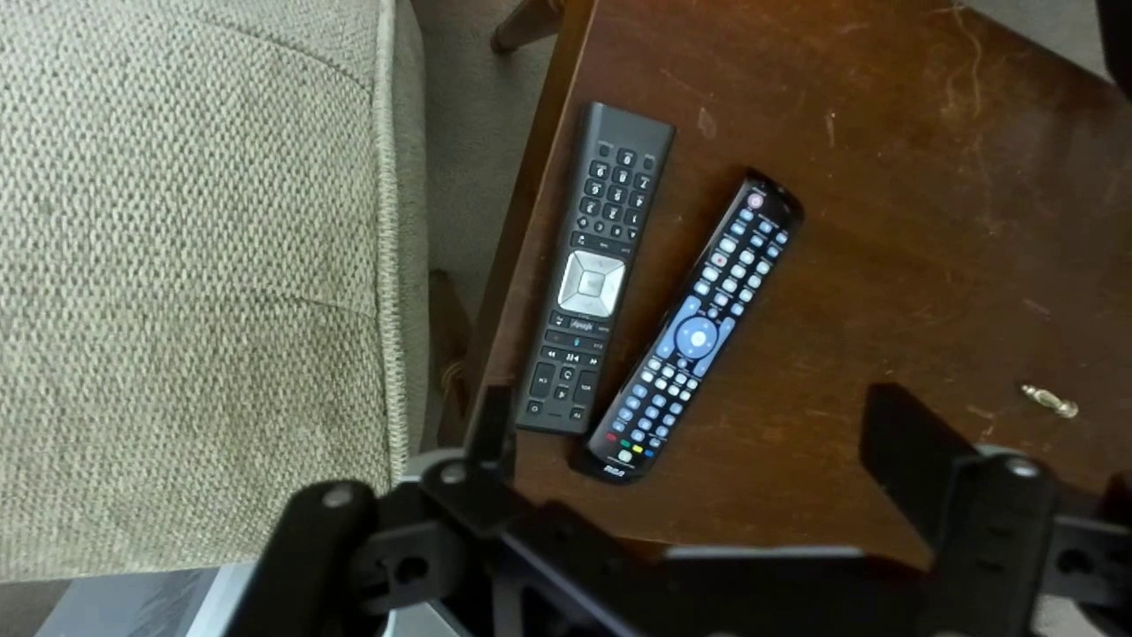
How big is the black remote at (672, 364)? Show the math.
Physical size ≈ 20.2 cm
Opposite edges: (601, 478), (782, 188)
Size in pixels = √((782 - 601)² + (478 - 188)²) = 342 px
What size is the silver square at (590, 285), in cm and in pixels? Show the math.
Physical size ≈ 3.3 cm
Opposite edges: (583, 313), (599, 255)
Size in pixels = √((599 - 583)² + (313 - 255)²) = 60 px
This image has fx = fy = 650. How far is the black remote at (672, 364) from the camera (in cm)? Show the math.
Depth = focal length × physical size / size in pixels = 650 × 20.2 / 342 = 38.4 cm
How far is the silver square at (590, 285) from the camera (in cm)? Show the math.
Depth = focal length × physical size / size in pixels = 650 × 3.3 / 60 = 35.8 cm
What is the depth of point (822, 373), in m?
0.447
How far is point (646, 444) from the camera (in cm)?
39.0
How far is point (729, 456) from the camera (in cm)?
44.5
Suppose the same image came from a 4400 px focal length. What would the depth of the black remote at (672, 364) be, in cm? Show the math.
Depth = focal length × physical size / size in pixels = 4400 × 20.2 / 342 = 259.9 cm
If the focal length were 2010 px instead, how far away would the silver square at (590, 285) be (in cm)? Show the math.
Depth = focal length × physical size / size in pixels = 2010 × 3.3 / 60 = 110.5 cm
